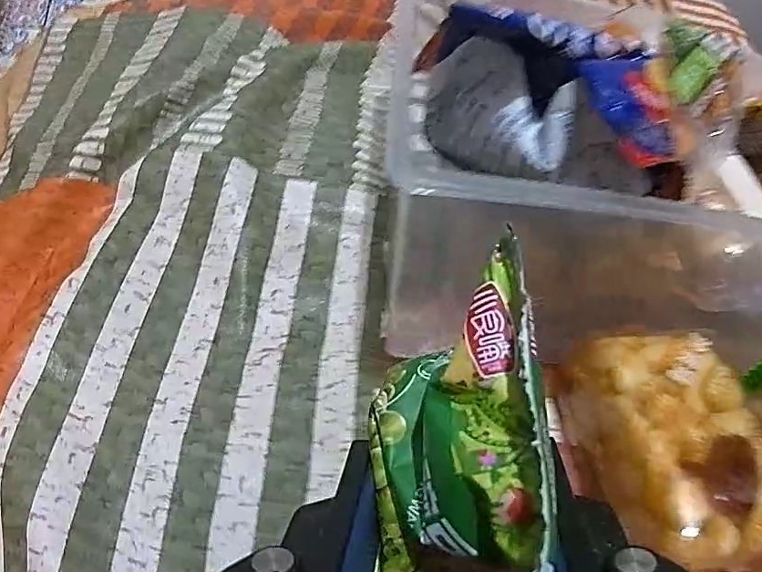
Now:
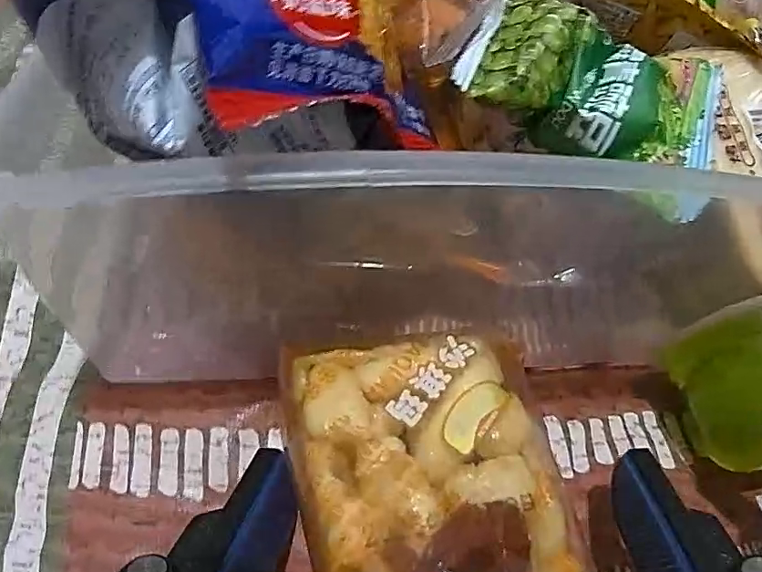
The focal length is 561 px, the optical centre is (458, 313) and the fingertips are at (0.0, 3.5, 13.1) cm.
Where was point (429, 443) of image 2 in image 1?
[694, 399]
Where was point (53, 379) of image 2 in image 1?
[333, 353]
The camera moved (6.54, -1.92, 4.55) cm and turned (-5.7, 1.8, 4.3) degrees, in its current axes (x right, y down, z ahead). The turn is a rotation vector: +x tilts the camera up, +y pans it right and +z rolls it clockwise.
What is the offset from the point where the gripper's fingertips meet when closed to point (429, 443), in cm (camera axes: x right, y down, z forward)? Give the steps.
In image 1: (694, 399)
Lens distortion: too large to triangulate
Depth by eye ~ 9.9 cm
Right of the camera = (x - centre x) * depth / focal length = (429 - 458) * 9.9 / 561 = -0.5 cm
Down from the camera = (y - centre y) * depth / focal length = (443 - 313) * 9.9 / 561 = 2.3 cm
From the fingertips = (right, down, depth) - fingertips = (-0.5, 2.3, 9.9) - (0.0, 3.5, 13.1) = (-0.5, -1.2, -3.2) cm
If I closed now, would that point be between the fingertips? no
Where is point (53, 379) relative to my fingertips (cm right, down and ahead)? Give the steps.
In image 1: (333, 353)
Lens distortion: too large to triangulate
Depth by eye ~ 12.1 cm
Right of the camera ~ -10.9 cm
Down from the camera ~ 1.8 cm
From the fingertips = (right, down, depth) - fingertips = (-10.9, 1.8, 12.1) - (0.0, 3.5, 13.1) = (-10.9, -1.7, -1.0) cm
If I closed now, would that point be between the fingertips? no
